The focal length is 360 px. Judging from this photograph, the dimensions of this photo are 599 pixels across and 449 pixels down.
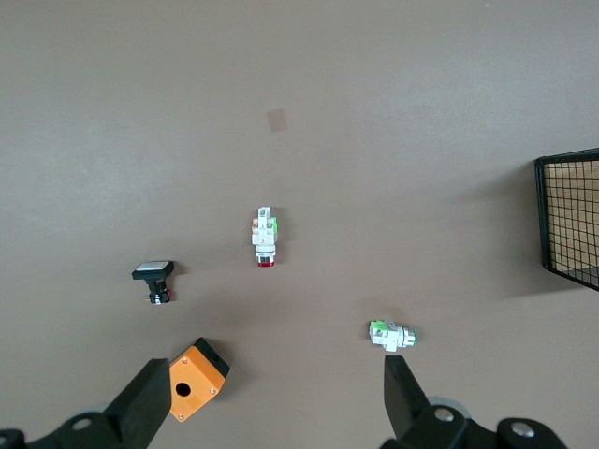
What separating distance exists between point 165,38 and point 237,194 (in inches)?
9.21

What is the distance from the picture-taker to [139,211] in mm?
535

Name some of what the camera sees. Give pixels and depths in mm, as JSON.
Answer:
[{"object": "orange-and-black box", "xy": [197, 378], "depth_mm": 500}]

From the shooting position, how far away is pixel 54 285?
56.2 cm

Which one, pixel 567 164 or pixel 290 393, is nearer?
pixel 567 164

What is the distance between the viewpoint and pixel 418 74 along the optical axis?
48.5 centimetres

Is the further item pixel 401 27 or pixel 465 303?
pixel 465 303

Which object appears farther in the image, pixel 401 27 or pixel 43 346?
pixel 43 346

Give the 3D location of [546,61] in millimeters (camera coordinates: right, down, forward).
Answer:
(321, -221, 474)

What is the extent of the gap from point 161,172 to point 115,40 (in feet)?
0.624

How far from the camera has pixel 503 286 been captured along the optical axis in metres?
0.523

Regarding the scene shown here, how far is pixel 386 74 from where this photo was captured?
487mm

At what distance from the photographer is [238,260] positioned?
1.767 ft

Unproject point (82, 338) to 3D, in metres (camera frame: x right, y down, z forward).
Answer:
(-0.350, 0.175, 0.573)

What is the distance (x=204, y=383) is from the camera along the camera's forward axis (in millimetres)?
500

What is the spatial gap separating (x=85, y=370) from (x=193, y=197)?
340 mm

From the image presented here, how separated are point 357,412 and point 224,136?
0.466m

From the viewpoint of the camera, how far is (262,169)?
0.516 metres
